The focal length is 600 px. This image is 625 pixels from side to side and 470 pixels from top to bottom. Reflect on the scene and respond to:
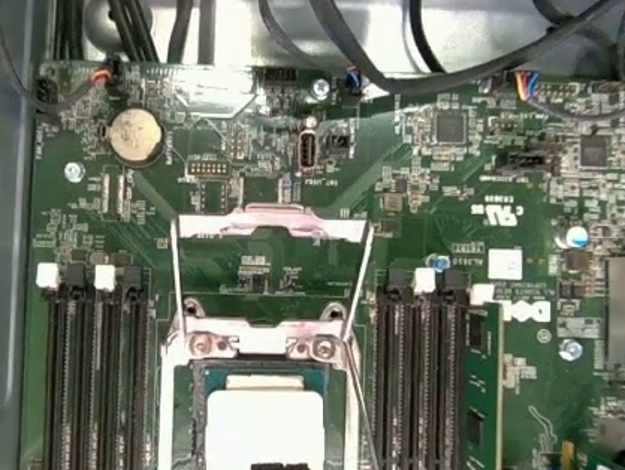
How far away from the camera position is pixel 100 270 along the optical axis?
202mm

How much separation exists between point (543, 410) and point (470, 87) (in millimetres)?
130

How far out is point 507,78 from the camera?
23.3cm

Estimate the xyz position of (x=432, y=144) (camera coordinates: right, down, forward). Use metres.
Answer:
(0.047, -0.035, 0.240)

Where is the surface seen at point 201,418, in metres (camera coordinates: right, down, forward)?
(-0.042, 0.068, 0.217)

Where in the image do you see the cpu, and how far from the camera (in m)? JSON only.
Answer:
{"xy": [259, 437], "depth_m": 0.215}

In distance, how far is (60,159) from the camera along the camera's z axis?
0.221m

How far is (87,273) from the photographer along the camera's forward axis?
0.207m

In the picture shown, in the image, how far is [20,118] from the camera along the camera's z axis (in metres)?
0.213

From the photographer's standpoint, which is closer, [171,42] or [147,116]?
[147,116]

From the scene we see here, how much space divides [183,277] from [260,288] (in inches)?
1.18

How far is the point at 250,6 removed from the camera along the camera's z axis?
0.248m

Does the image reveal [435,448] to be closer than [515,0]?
Yes

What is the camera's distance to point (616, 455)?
0.206m

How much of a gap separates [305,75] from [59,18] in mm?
106

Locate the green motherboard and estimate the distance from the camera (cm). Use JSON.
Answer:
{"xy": [431, 165], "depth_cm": 24.0}

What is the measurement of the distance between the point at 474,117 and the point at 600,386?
4.57 inches

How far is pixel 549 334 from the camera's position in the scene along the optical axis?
24.1 centimetres

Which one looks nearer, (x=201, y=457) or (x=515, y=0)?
(x=201, y=457)
